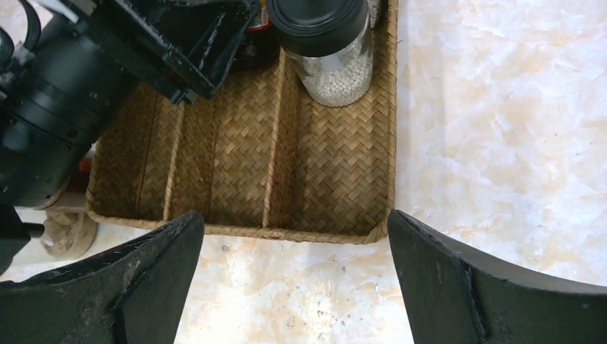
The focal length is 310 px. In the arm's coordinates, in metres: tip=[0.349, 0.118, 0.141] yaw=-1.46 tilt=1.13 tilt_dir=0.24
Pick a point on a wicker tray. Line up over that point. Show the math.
Wicker tray: at (260, 158)
Going straight down, the gripper lands at: (335, 232)
Offset right in the picture ≈ -0.071 m
Offset up in the picture ≈ 0.071 m
Picture right, in the arm's axes = (cos(yaw), sin(yaw)) = (cos(-1.46), sin(-1.46)) = (0.111, -0.994)
Picture up, in the arm's axes = (-sin(yaw), cos(yaw)) = (0.994, 0.111)
Move = offset right · picture right + offset up · picture up = -0.071 · (0.111, -0.994) + 0.071 · (0.994, 0.111) = (0.063, 0.078) m
Goal = tip + move = (0.349, 0.118) + (0.063, 0.078) = (0.412, 0.196) m
Length of the move = √(0.063² + 0.078²) = 0.100 m
Lined up before moving (within 0.02 m)? 0.100 ≥ 0.02, so no
